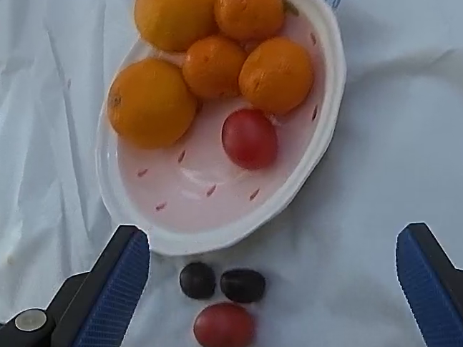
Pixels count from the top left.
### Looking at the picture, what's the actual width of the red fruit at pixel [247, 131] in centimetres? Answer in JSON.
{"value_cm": 3.2}

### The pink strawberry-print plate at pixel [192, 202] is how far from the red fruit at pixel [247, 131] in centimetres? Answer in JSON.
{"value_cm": 6.7}

